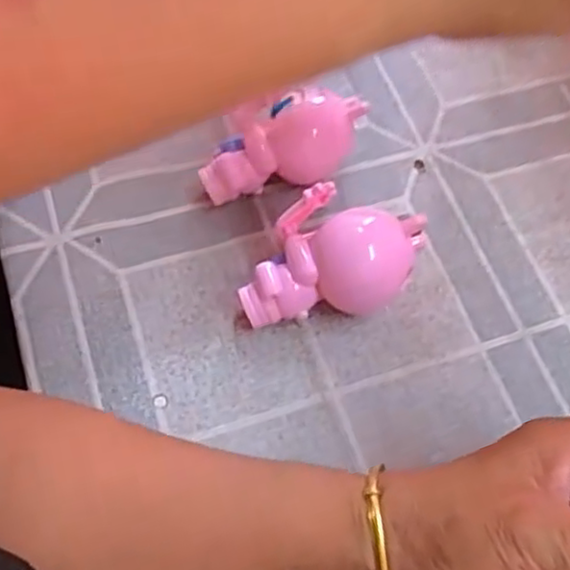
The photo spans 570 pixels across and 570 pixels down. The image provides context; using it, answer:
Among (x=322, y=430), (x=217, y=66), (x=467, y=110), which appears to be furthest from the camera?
(x=467, y=110)

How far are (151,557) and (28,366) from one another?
14.0 cm

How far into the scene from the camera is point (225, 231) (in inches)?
15.90

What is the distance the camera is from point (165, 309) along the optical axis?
379mm

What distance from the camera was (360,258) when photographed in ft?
1.142

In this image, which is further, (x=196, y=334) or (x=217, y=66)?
(x=196, y=334)

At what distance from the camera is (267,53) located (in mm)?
146

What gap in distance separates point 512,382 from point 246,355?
145 millimetres

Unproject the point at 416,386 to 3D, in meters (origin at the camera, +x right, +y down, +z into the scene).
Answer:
(0.071, 0.055, 0.364)

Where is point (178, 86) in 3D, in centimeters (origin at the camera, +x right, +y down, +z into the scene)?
(-2.2, -4.2, 14.5)

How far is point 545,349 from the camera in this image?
0.376 metres

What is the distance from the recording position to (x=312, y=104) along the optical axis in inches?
15.03

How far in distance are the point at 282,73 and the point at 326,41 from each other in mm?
12

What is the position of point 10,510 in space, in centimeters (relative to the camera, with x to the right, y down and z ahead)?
(-11.1, 9.1, 27.6)

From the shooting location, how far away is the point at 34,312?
373 millimetres

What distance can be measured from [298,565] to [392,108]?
11.49 inches

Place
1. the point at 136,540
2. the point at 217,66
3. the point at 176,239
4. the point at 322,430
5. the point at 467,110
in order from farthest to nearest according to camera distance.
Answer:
the point at 467,110
the point at 176,239
the point at 322,430
the point at 136,540
the point at 217,66

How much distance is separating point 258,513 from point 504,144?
29.1 cm

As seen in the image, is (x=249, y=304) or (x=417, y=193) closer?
(x=249, y=304)

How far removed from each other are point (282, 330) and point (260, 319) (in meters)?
0.017

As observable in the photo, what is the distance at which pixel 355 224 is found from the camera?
34.7 centimetres

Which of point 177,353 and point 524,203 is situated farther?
point 524,203

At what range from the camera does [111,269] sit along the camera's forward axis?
1.274ft
